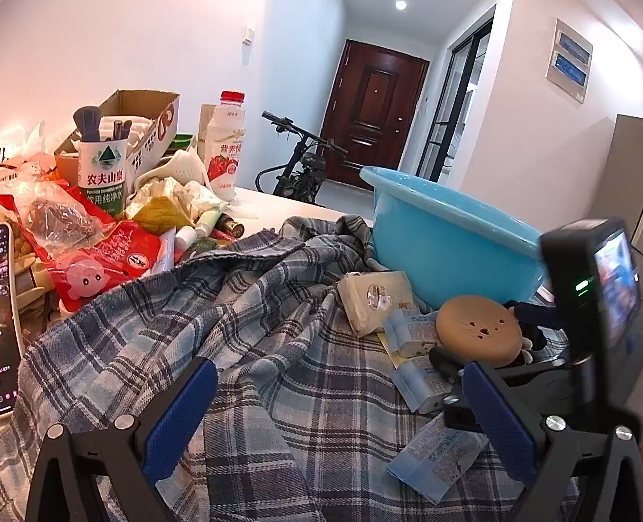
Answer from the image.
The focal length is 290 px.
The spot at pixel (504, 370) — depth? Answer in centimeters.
14.3 centimeters

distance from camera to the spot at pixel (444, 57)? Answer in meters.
2.525 meters

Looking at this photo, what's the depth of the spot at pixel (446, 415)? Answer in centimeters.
13.1 centimeters

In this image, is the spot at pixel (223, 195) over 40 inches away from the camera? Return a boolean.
false

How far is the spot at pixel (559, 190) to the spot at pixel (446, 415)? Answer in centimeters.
188.5 centimeters

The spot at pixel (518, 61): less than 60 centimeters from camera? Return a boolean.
false

